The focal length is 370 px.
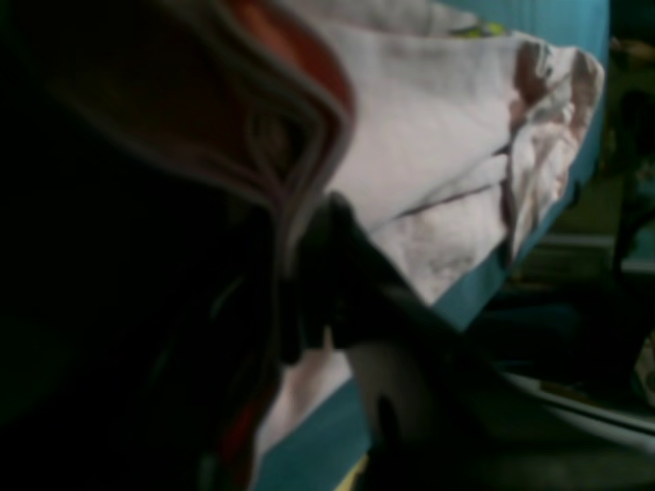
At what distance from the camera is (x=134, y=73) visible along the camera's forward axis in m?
0.092

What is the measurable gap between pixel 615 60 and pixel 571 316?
0.917m

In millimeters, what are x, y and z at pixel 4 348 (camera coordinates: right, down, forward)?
(-79, 25, 84)

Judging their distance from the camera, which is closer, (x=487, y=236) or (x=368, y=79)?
(x=368, y=79)

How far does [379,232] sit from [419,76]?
0.088m

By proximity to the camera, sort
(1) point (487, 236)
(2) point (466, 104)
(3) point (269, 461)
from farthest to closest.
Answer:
(1) point (487, 236) → (2) point (466, 104) → (3) point (269, 461)

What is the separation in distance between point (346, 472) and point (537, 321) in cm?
91.5

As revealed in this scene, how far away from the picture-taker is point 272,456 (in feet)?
0.521

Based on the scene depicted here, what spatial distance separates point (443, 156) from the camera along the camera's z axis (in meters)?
0.232

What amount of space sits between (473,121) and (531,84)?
0.505ft

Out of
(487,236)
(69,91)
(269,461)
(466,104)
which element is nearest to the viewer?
(69,91)

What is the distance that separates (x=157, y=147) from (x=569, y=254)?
1117 millimetres

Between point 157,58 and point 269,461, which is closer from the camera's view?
point 157,58

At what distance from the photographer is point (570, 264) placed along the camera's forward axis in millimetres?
996

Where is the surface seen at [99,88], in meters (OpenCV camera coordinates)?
(-0.057, -0.039, 0.088)

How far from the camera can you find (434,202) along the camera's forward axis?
0.250 metres

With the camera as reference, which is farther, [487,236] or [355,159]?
[487,236]

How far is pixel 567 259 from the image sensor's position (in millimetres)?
999

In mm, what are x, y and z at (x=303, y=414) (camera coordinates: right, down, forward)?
(-11, 78, 170)

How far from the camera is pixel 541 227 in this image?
55.4 cm

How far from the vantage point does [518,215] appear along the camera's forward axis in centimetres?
40.5

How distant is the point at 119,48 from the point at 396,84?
0.450 ft

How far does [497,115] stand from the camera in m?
0.320
